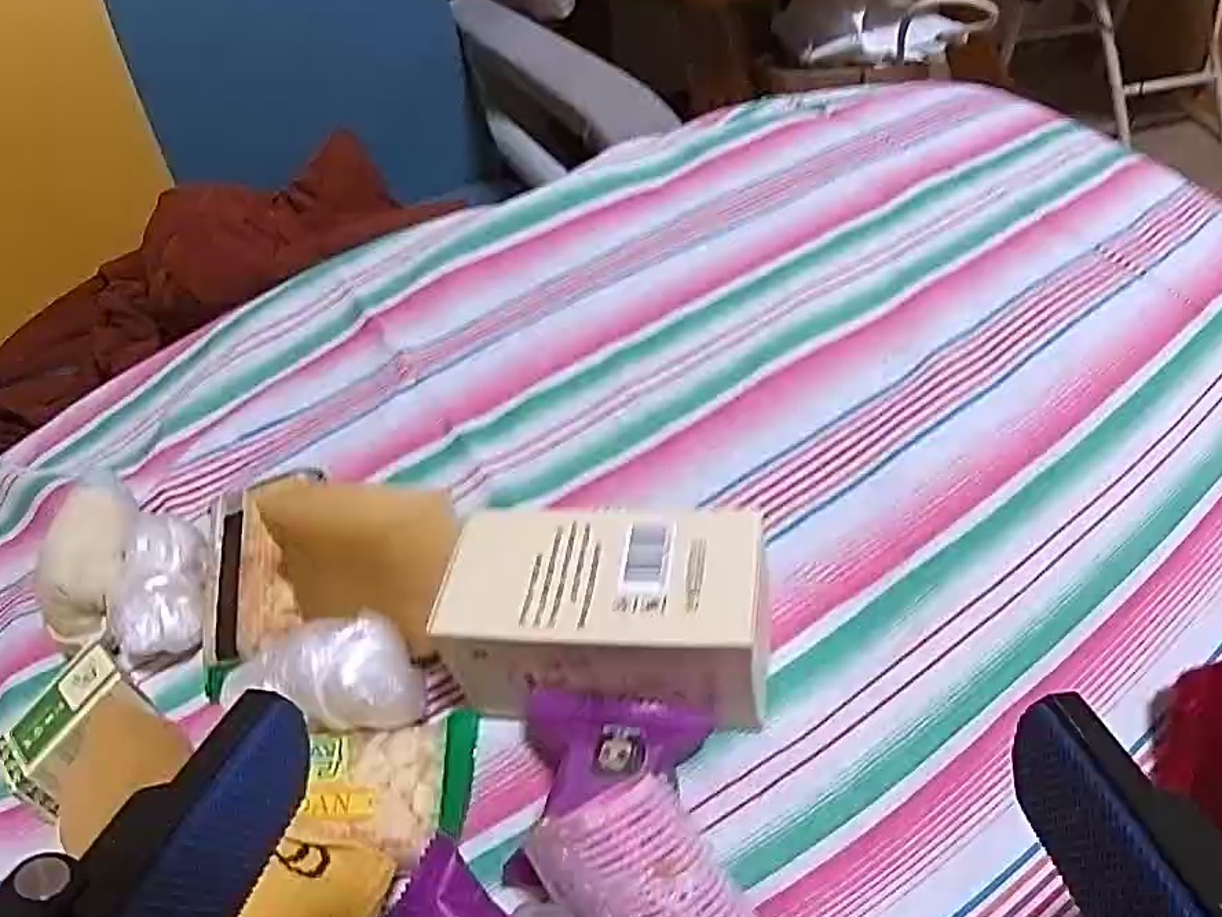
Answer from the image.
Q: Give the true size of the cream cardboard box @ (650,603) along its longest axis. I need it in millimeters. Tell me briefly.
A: Measured end to end, the cream cardboard box @ (650,603) is approximately 100 millimeters.
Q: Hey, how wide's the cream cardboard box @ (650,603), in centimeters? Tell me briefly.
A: The cream cardboard box @ (650,603) is roughly 6 centimeters across.
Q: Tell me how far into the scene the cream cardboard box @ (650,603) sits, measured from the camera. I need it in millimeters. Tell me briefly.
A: Relative to the camera, the cream cardboard box @ (650,603) sits at a depth of 242 millimeters.
